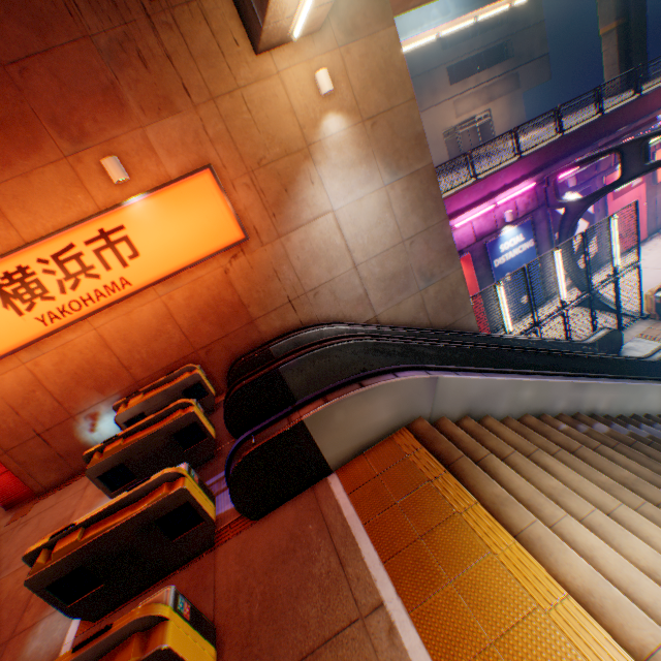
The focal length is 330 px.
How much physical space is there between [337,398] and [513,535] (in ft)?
7.72

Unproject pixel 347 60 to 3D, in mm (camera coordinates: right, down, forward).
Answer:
(378, -5998, 7340)

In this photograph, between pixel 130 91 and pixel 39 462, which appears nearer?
pixel 130 91

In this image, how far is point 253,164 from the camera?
23.9ft

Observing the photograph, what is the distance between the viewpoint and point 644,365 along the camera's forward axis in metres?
9.77

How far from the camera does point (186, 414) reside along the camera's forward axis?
5.80 metres

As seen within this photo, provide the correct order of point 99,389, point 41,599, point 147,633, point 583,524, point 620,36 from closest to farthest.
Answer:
point 147,633 → point 583,524 → point 41,599 → point 99,389 → point 620,36

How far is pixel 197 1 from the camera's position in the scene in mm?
6262

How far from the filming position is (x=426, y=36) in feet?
55.2

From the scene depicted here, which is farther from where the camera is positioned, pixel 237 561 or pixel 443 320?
pixel 443 320

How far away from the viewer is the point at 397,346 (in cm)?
682

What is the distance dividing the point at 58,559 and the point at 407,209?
363 inches

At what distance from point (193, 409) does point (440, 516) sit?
4337 mm

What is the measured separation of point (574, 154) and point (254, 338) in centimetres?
1675

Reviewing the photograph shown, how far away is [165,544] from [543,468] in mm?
4932

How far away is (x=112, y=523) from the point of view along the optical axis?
3.93m

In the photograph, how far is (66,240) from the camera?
21.1ft

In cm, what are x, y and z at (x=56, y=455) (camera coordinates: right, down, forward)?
(-629, 288, 758)

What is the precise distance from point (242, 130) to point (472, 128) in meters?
37.7

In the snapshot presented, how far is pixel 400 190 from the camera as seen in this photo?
8.52m

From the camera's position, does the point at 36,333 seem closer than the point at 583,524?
No

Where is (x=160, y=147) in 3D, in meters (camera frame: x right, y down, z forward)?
(-3.43, -3.70, 6.68)

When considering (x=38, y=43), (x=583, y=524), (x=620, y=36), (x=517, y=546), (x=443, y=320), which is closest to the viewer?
(x=517, y=546)
